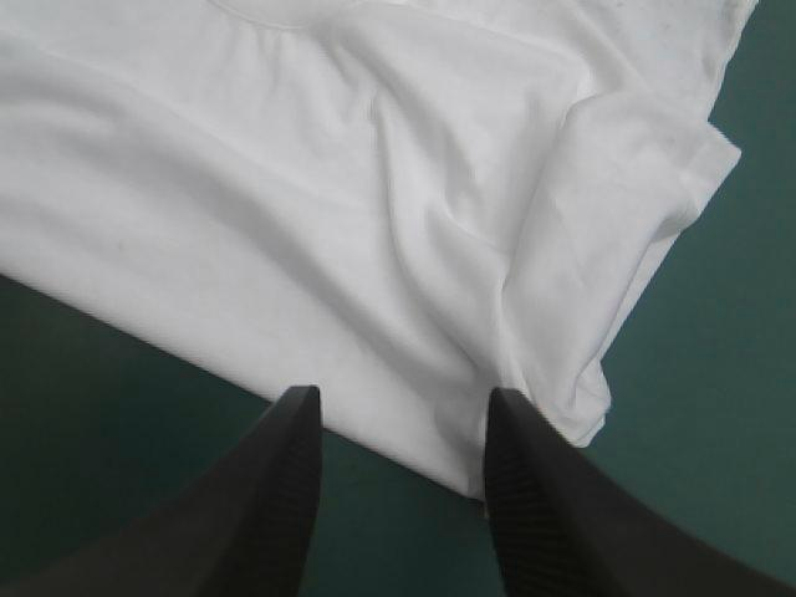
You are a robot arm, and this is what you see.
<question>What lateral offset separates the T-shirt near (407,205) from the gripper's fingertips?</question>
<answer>right by 0.004 metres</answer>
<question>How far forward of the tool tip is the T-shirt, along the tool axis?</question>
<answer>around 0.214 metres</answer>
